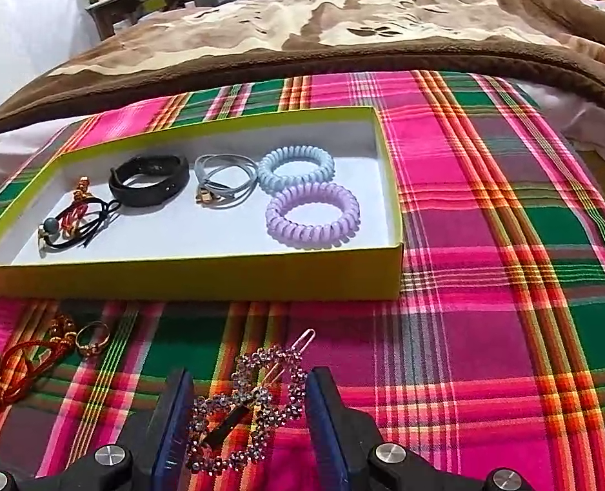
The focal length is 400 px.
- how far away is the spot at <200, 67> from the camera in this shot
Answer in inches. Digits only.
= 22.3
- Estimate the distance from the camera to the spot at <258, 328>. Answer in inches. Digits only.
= 7.1
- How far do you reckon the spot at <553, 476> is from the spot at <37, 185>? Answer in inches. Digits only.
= 15.4
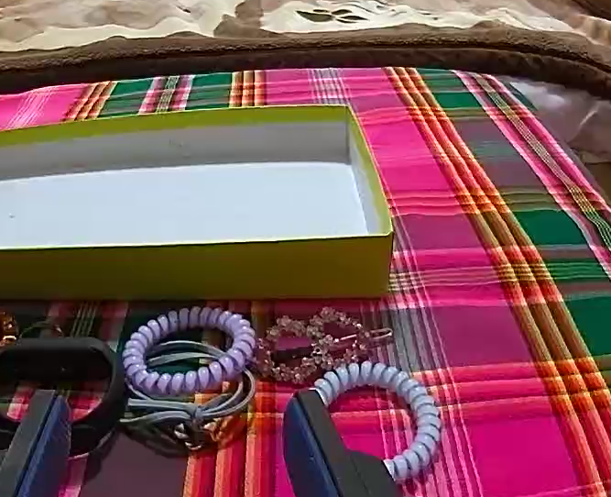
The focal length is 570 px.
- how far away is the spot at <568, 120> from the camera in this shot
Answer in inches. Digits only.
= 25.0
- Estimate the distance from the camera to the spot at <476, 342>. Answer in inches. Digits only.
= 9.2
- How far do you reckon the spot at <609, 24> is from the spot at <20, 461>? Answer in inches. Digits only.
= 43.9
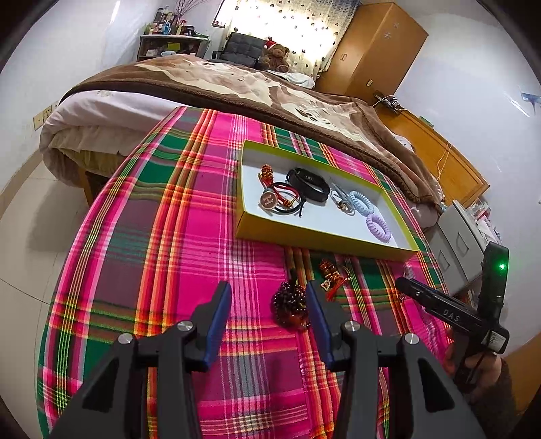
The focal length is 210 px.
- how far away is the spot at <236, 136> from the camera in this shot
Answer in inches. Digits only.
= 13.1
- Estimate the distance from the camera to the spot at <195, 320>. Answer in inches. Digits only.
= 3.2
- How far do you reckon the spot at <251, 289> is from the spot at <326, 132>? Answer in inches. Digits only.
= 22.9
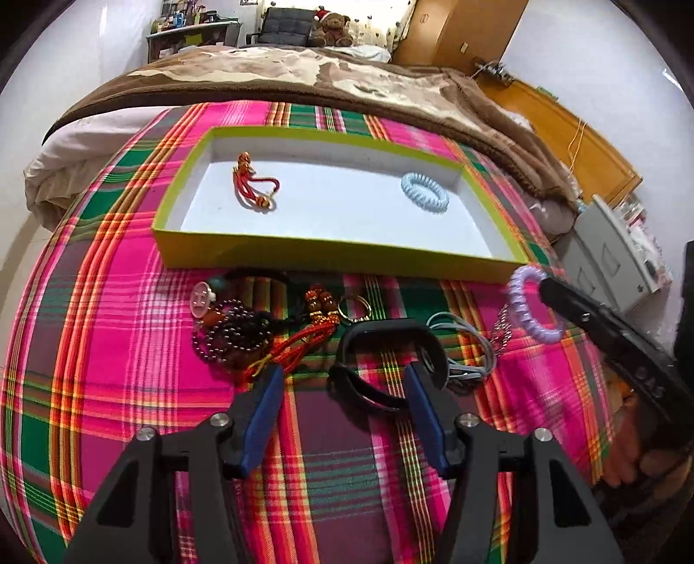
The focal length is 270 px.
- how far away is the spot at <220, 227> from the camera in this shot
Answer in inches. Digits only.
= 6.6
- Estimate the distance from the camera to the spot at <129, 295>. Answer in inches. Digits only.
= 5.0
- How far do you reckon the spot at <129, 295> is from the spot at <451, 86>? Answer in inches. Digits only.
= 69.2
